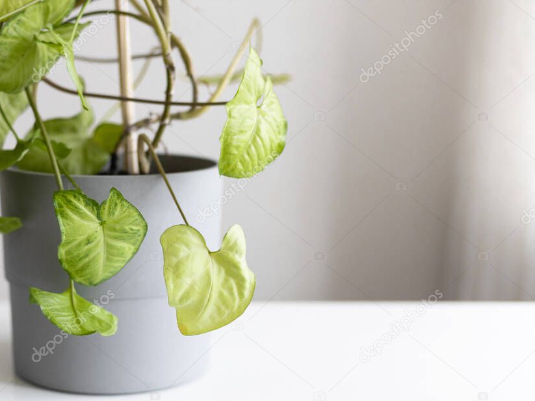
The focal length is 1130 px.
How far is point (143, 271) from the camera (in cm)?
67.5
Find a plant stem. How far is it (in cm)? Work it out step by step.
Pixel: (127, 99)
Opposite edges: (42, 80), (223, 105)
Apparent span = sqrt((223 - 42)**2 + (105 - 80)**2) = 183 px
Actual span ~ 11.9 cm
Depth = focal length * actual span / apparent span = 1130 * 11.9 / 183 = 73.5 cm
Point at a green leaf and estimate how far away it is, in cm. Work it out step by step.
Pixel: (251, 125)
Opposite edges: (244, 177), (257, 53)
Apparent span = sqrt((257 - 244)**2 + (177 - 53)**2) = 125 px
Actual span ~ 6.7 cm
Depth = focal length * actual span / apparent span = 1130 * 6.7 / 125 = 60.6 cm
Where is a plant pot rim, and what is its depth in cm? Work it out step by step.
Pixel: (164, 158)
Opposite edges: (6, 170), (218, 164)
Apparent span = sqrt((218 - 6)**2 + (170 - 164)**2) = 212 px
Actual span ~ 14.4 cm
Depth = focal length * actual span / apparent span = 1130 * 14.4 / 212 = 76.8 cm
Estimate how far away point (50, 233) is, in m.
0.67
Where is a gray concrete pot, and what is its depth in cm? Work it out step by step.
Pixel: (121, 294)
Opposite edges: (86, 391), (127, 175)
Apparent span = sqrt((127 - 86)**2 + (391 - 175)**2) = 220 px
Actual span ~ 13.4 cm
Depth = focal length * actual span / apparent span = 1130 * 13.4 / 220 = 68.8 cm
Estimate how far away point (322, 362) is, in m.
0.75
